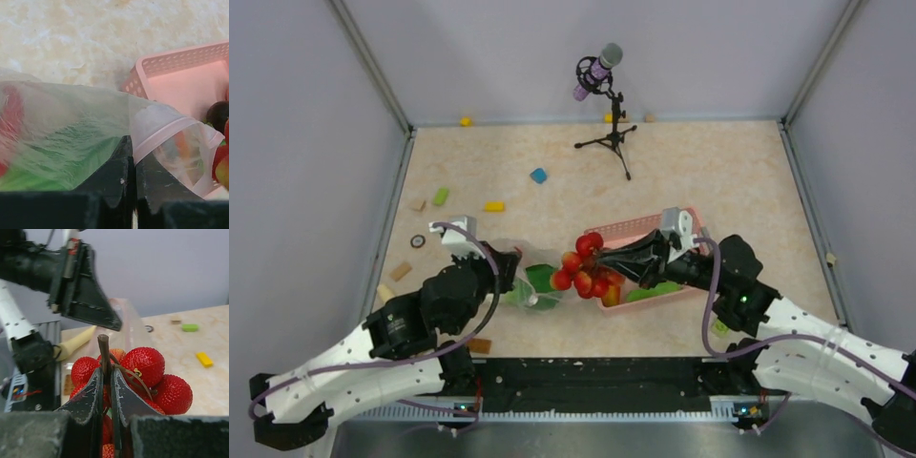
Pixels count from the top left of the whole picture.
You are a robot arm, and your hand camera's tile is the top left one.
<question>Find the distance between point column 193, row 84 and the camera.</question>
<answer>50.9 cm</answer>
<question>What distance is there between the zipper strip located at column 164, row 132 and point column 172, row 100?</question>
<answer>36.0 cm</answer>
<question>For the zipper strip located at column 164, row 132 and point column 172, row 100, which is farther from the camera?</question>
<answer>point column 172, row 100</answer>
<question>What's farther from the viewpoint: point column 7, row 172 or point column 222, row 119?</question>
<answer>point column 222, row 119</answer>
